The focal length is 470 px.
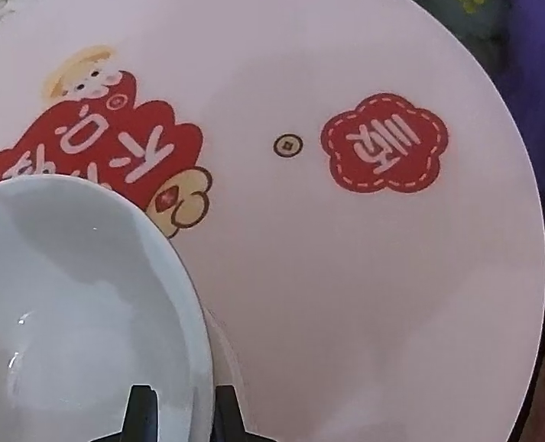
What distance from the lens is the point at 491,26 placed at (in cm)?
62.7

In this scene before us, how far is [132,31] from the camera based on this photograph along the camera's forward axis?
0.34m

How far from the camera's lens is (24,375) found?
16.4 centimetres

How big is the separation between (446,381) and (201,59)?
0.25m

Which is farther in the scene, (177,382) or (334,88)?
(334,88)

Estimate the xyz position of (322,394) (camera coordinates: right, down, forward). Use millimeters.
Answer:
(24, 75, 198)

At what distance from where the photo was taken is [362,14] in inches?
11.99

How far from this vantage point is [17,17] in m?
0.40

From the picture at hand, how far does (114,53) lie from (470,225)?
0.28m

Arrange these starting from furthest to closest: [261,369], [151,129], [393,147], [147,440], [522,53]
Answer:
[522,53], [151,129], [393,147], [261,369], [147,440]

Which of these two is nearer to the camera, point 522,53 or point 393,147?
point 393,147

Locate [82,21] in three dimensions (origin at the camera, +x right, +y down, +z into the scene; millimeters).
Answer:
(-157, -182, 366)

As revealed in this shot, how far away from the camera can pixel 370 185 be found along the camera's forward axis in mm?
242

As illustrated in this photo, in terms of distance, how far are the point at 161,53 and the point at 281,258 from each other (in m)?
0.19

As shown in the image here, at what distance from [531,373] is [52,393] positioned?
208 mm

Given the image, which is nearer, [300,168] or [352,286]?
[352,286]

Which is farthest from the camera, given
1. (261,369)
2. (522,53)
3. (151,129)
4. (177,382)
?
(522,53)

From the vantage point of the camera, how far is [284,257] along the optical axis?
9.13 inches

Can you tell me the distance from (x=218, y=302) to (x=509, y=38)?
0.50 meters

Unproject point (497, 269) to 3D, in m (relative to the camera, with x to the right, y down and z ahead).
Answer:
(0.110, 0.019, 0.209)

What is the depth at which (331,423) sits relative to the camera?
19.1 cm

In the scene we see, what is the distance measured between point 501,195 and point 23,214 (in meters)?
0.22

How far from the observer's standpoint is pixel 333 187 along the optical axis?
245 millimetres
